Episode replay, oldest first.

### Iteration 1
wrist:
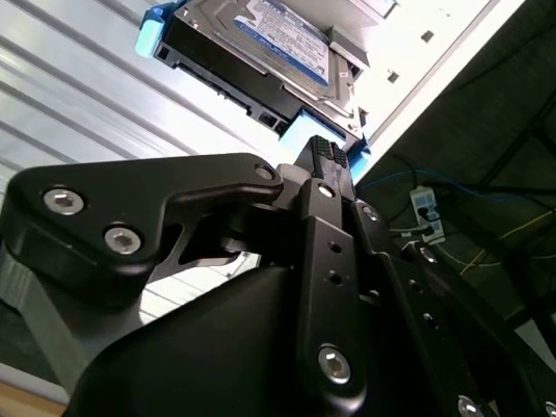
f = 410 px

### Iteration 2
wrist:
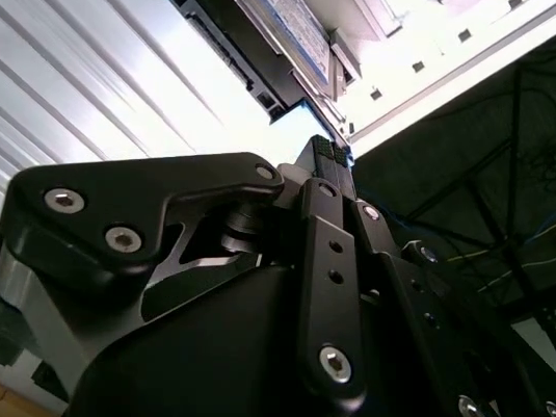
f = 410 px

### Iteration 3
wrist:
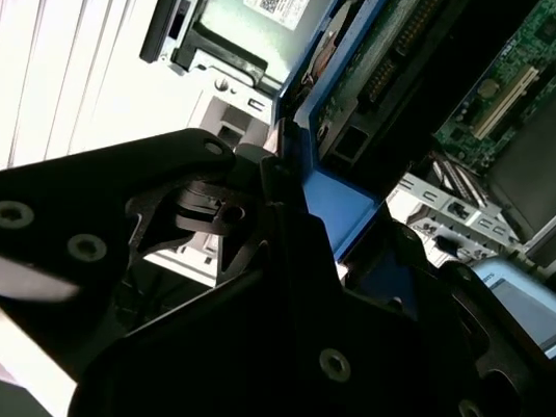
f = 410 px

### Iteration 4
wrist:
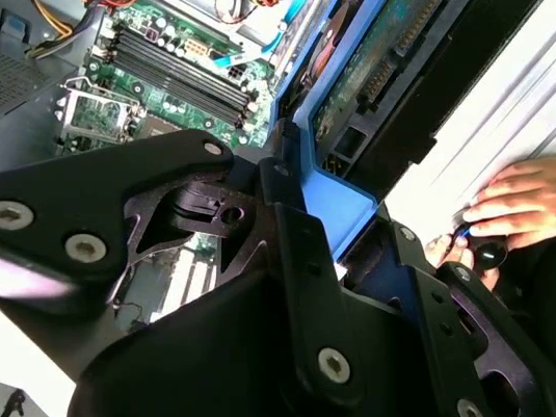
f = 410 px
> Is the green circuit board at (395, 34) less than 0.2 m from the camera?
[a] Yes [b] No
a
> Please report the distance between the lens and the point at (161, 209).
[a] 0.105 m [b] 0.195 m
a
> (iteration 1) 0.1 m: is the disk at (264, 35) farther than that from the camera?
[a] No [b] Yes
b
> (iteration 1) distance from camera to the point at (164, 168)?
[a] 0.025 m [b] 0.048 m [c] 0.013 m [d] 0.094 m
d
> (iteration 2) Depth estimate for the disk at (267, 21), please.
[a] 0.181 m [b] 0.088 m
a
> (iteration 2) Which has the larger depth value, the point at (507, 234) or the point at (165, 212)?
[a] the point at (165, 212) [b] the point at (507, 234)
b
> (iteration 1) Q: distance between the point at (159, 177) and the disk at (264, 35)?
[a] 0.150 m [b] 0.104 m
a
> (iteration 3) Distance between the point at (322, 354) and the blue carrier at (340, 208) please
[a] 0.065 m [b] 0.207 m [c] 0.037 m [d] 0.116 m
a
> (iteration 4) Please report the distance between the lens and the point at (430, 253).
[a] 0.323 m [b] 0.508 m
b
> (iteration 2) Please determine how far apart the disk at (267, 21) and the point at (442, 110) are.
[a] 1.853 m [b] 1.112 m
b
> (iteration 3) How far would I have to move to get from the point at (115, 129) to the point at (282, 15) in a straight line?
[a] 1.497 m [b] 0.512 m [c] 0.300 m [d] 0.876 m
c
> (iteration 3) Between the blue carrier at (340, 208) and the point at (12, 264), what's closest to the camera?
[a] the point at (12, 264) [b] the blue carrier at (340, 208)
a
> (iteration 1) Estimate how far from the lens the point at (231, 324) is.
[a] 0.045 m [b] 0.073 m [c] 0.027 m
b
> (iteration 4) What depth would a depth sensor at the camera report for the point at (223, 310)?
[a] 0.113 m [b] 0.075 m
b
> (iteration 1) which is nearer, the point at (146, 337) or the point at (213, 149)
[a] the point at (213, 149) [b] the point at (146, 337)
b
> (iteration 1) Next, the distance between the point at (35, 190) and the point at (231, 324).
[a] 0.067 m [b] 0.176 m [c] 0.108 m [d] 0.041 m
d
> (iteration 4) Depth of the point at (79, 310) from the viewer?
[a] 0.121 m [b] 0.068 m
b
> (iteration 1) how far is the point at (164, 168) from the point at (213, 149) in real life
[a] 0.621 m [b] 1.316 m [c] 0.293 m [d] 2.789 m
c
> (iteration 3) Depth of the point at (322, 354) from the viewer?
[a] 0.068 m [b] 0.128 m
a
